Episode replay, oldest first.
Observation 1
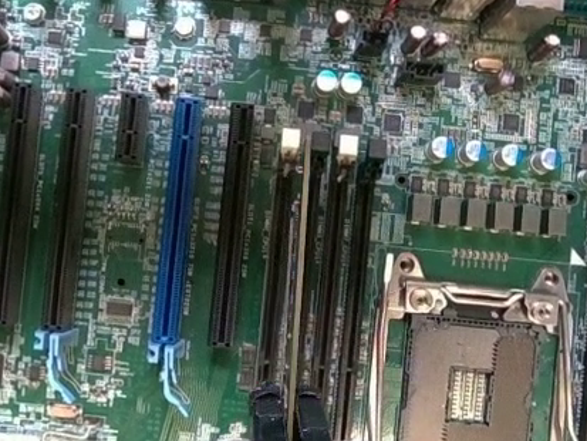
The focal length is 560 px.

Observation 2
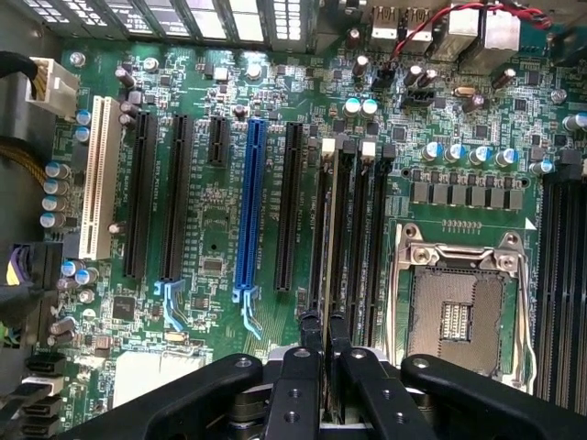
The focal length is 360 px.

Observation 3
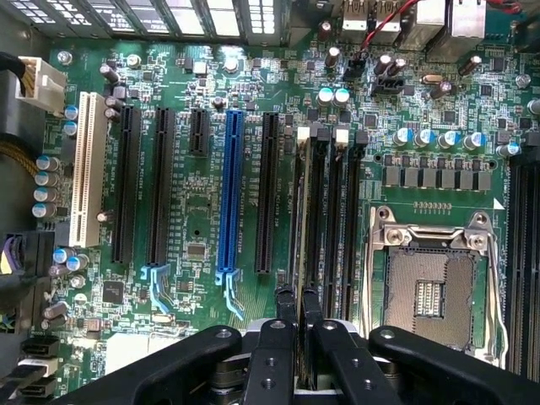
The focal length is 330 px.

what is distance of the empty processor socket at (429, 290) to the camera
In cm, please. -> 18.8 centimetres
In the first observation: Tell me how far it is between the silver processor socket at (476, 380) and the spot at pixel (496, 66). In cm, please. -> 12.1 centimetres
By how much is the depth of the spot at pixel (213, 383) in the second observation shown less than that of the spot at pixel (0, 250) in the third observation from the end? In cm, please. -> 10.2 centimetres
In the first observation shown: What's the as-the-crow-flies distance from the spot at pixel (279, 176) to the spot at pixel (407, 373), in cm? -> 8.8 centimetres
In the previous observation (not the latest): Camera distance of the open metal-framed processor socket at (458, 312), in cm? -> 19.6 centimetres
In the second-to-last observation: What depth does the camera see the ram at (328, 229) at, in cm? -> 19.5 centimetres
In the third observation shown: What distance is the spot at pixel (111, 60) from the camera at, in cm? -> 19.7 centimetres
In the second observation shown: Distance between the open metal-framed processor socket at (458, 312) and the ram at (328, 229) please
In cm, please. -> 8.5 centimetres
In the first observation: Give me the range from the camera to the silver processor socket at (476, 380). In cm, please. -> 21.6 centimetres
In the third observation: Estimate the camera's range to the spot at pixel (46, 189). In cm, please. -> 18.8 centimetres
